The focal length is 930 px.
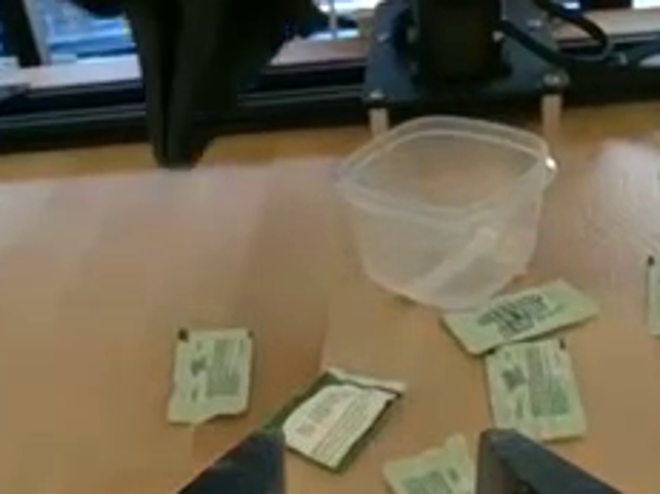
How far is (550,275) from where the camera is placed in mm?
451

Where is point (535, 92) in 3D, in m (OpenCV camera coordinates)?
(0.127, -0.095, 0.588)

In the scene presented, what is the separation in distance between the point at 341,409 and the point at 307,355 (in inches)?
1.74

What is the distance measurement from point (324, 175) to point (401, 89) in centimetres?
8.5

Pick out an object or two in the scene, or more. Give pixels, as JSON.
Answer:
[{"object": "clear cup", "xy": [447, 207]}]

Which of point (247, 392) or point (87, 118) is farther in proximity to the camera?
point (87, 118)

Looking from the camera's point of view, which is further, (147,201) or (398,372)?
(147,201)

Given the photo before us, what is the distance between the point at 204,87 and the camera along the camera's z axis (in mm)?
351

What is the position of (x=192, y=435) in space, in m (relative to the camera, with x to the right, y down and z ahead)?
(-0.057, 0.079, 0.380)

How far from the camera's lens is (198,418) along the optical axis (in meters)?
0.389

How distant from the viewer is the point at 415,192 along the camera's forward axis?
45.4 cm

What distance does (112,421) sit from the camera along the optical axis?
0.394 metres

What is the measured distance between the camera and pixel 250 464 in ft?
0.301

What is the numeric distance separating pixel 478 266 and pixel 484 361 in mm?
46

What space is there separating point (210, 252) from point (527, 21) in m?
0.283

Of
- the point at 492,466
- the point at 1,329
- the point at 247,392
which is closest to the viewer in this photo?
the point at 492,466

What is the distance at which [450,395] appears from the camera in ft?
1.259

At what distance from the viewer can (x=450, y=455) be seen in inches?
13.83
